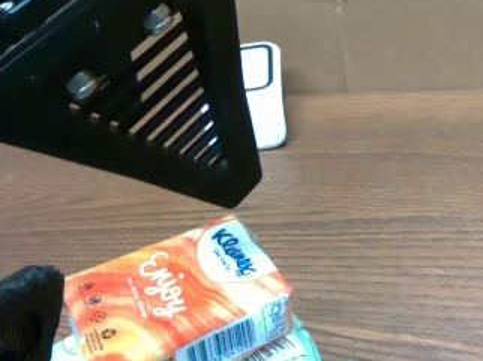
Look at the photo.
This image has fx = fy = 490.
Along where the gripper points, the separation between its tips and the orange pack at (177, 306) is 2.3 inches.
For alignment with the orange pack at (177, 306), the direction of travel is left.
